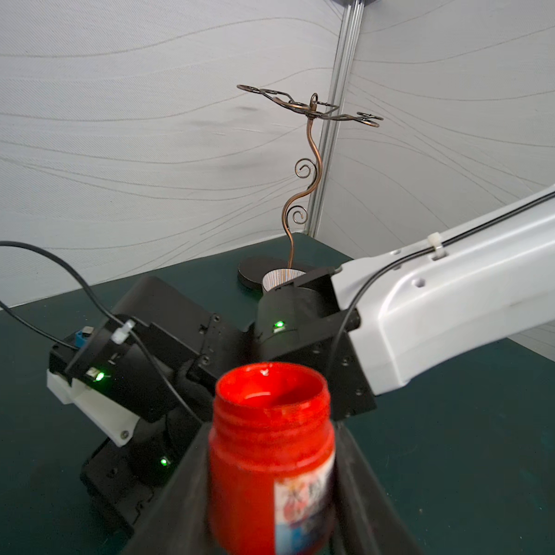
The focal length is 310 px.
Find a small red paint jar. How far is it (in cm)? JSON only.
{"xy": [270, 515], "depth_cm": 6.8}
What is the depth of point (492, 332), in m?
0.162
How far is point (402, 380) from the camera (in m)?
0.164
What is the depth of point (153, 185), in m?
0.581
